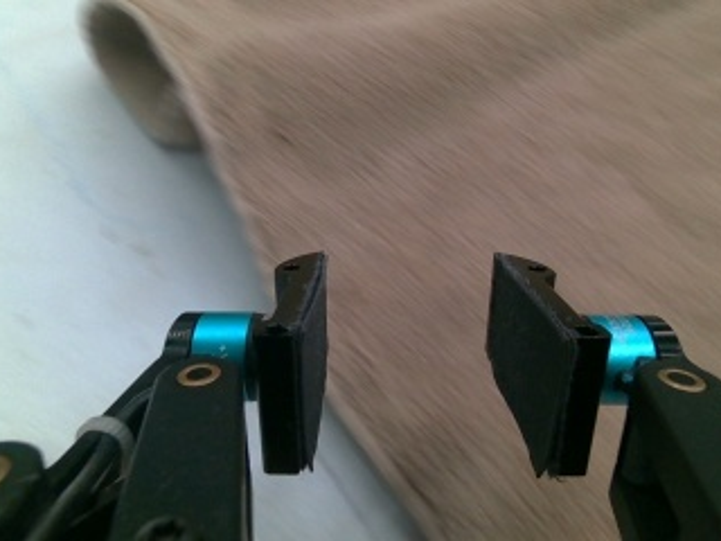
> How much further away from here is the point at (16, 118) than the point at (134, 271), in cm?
The point at (16, 118) sits 4 cm further back.
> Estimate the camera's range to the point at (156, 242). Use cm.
The point at (156, 242) sits about 17 cm away.
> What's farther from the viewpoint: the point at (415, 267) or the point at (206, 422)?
the point at (415, 267)
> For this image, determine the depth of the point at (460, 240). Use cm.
Around 17 cm.
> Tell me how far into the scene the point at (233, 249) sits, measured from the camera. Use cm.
Estimated at 17 cm.
